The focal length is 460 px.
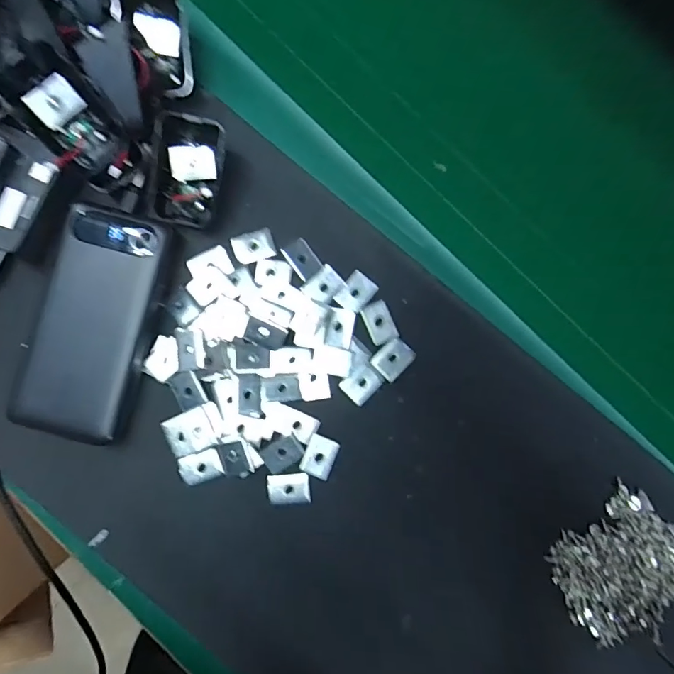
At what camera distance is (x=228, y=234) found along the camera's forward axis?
1.088 ft

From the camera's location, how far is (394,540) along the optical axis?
0.33 meters

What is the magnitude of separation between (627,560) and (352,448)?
204 mm

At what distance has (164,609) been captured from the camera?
32.0cm

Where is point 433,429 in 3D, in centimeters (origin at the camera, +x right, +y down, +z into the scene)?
(7.1, 6.8, 33.3)

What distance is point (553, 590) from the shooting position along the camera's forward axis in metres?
0.32

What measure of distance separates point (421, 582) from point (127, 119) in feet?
1.21

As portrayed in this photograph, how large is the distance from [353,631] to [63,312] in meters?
0.30

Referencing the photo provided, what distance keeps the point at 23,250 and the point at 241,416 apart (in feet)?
0.60

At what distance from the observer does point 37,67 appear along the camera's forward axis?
0.27m

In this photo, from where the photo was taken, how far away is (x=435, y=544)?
0.33m

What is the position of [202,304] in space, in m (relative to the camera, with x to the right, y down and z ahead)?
(-0.094, -0.023, 0.318)

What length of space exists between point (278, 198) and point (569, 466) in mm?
291

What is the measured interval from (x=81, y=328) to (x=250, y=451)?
14.1 centimetres

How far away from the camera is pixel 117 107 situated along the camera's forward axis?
286mm

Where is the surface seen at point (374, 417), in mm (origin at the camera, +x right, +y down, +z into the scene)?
(27, 58, 329)

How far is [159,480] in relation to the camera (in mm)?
322

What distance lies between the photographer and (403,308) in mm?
334
